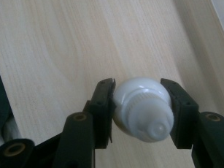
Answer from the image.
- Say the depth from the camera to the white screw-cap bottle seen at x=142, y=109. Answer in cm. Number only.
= 7
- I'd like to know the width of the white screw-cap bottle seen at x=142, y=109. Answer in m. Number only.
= 0.03
